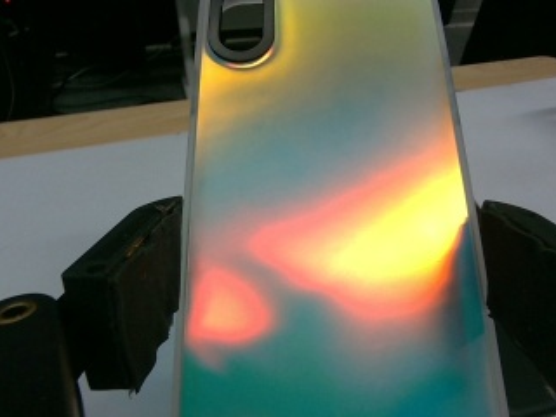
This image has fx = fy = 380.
Of the spot at pixel (428, 117) and the spot at pixel (124, 73), the one with the larger depth is the spot at pixel (124, 73).
The actual distance between the spot at pixel (124, 73) and the phone at (334, 174) is close to 195.6 centimetres.
The depth of the spot at pixel (546, 343) is 6.9 centimetres.
